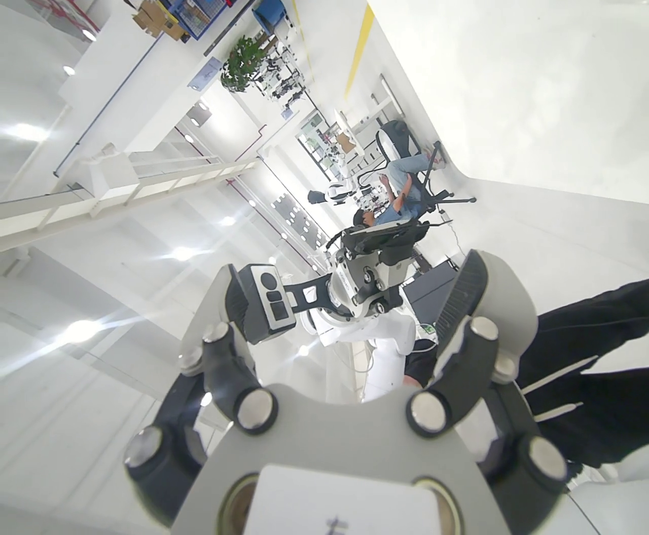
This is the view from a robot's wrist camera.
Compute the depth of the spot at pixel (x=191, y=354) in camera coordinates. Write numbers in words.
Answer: Eight centimetres
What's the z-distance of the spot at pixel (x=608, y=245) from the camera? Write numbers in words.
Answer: One hundred twenty centimetres
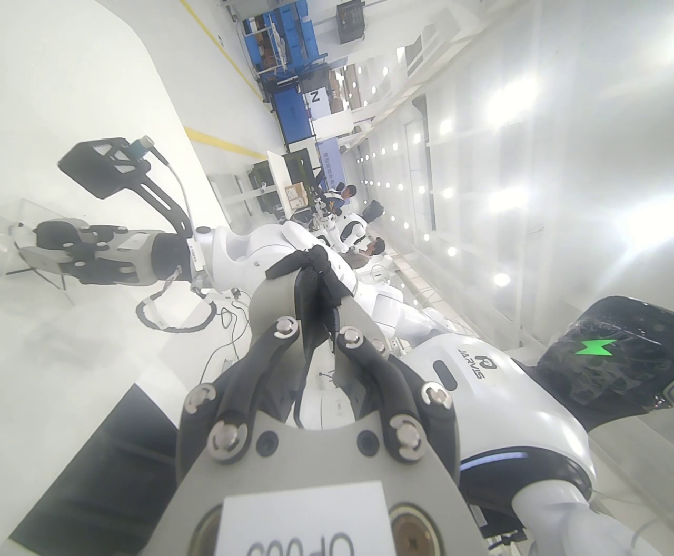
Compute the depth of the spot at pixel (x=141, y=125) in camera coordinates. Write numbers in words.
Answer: Fifty centimetres
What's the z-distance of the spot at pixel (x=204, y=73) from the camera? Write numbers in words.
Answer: Two hundred sixty-one centimetres
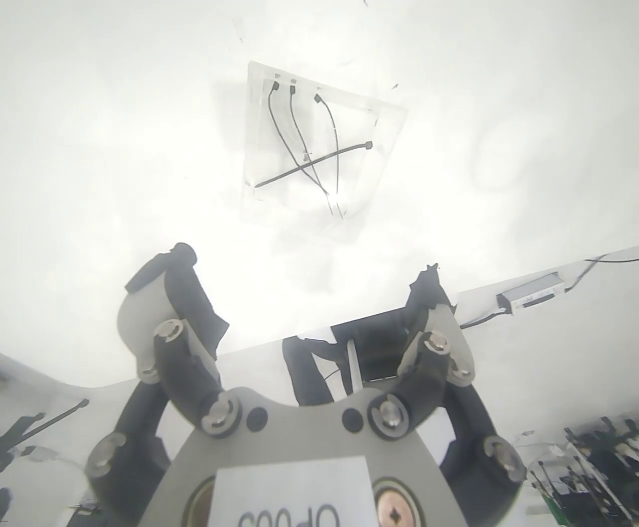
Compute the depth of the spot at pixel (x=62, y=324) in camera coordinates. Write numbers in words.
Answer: Twenty-eight centimetres
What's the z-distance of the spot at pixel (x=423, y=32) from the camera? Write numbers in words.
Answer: Fourteen centimetres
